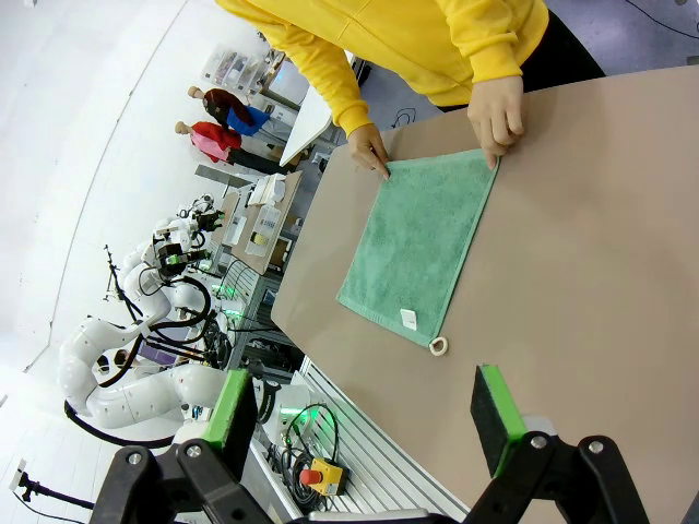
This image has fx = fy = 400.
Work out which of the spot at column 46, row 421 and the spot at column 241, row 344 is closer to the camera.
spot at column 241, row 344
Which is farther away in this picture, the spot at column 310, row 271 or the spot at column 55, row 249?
spot at column 55, row 249
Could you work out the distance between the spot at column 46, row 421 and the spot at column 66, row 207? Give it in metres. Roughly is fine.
2.4
